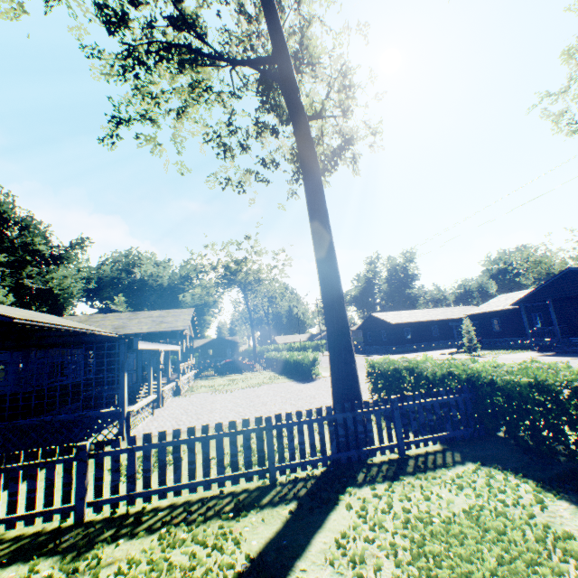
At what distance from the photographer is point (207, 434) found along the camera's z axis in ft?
19.3

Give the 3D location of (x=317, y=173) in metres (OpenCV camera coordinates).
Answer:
(0.79, -3.21, 8.05)

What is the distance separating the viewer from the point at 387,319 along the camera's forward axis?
45844mm

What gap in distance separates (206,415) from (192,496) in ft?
24.6

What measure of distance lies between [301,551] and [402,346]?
4465 centimetres

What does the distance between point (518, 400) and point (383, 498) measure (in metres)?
3.89

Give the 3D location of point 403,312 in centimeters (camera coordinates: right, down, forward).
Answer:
(2003, 404, 5066)

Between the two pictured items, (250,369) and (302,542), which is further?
(250,369)

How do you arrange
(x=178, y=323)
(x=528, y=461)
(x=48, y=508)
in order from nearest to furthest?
(x=48, y=508) → (x=528, y=461) → (x=178, y=323)

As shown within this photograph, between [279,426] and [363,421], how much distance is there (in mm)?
2114

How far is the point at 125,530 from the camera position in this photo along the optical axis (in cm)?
475

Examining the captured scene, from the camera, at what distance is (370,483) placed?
5.52 meters

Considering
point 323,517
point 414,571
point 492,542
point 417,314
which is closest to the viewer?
point 414,571

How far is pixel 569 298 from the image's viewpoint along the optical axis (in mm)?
26859

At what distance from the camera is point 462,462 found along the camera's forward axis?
19.7 ft

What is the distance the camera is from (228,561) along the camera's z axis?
3.84 meters

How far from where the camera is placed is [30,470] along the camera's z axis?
5199 millimetres

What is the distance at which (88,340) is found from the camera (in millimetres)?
10094

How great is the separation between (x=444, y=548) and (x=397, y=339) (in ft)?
144

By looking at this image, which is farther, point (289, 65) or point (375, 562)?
point (289, 65)

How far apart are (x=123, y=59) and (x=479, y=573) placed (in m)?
18.3

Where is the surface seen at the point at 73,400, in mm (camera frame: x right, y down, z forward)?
(-9974, 5165, 13383)

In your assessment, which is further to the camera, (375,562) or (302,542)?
(302,542)
